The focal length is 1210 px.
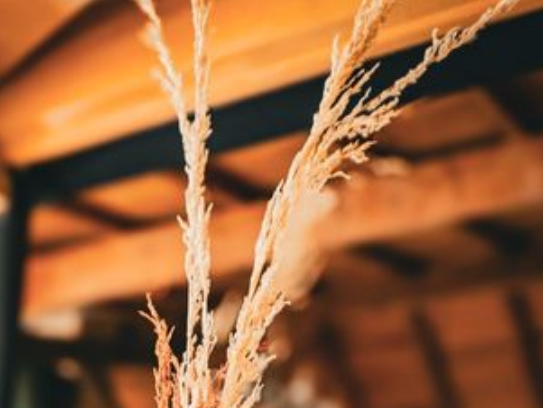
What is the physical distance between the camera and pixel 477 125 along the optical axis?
453cm

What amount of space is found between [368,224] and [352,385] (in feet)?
11.0

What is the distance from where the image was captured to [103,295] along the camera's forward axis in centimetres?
511

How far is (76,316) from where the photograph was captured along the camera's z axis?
559 centimetres

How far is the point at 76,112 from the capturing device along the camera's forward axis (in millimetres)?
3092

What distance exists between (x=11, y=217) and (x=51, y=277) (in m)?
1.98

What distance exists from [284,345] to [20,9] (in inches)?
124

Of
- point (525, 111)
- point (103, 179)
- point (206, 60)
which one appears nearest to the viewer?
point (206, 60)

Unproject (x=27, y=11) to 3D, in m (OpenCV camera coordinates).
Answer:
(-0.60, -0.48, 2.99)

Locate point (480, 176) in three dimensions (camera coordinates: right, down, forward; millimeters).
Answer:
(783, -103, 4655)

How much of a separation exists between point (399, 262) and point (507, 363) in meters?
1.88

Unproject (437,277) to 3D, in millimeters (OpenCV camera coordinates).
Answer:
(835, 371, 6209)

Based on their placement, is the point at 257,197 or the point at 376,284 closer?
the point at 257,197

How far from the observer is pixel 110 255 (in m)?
5.11

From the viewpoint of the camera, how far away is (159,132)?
3127 millimetres

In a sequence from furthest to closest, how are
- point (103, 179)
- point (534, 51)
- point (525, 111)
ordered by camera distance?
point (525, 111)
point (103, 179)
point (534, 51)

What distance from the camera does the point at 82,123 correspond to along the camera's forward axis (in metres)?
3.11

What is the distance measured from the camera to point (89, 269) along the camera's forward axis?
17.0 ft

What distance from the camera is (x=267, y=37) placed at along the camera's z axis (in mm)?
2767

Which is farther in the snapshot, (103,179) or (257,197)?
(257,197)

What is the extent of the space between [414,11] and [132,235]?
8.82 feet

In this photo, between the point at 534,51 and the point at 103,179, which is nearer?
the point at 534,51

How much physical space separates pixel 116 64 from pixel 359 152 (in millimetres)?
1736
